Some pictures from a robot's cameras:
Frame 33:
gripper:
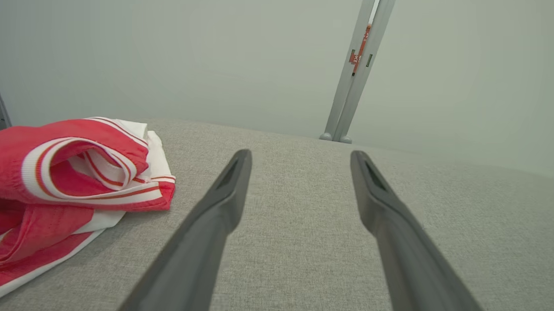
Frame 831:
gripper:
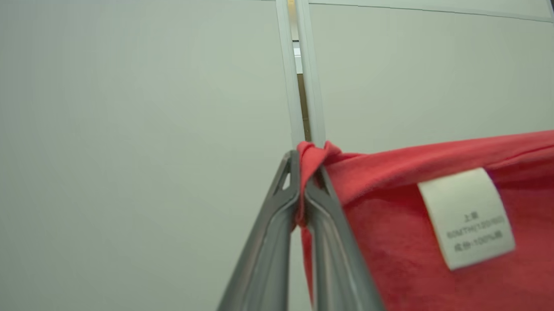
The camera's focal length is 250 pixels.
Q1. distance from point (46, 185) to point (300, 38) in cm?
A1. 68.2 cm.

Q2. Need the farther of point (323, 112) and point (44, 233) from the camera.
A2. Point (323, 112).

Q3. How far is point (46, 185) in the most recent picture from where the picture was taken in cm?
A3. 50.5 cm.

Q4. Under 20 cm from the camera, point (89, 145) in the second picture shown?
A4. No.

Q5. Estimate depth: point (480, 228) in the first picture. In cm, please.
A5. 30.8 cm.

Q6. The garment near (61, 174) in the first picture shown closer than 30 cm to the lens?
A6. Yes.

